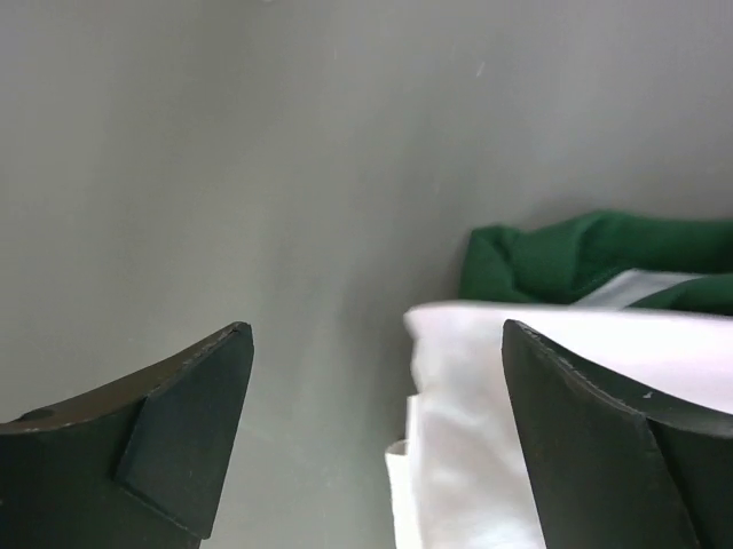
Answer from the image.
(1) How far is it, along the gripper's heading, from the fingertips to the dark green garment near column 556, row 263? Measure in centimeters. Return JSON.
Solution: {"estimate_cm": 3.9}
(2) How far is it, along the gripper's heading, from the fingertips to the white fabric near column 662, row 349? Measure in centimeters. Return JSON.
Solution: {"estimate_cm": 0.7}
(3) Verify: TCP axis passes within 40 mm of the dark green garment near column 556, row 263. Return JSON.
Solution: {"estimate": false}
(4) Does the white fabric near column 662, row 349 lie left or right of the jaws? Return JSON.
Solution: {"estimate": "right"}
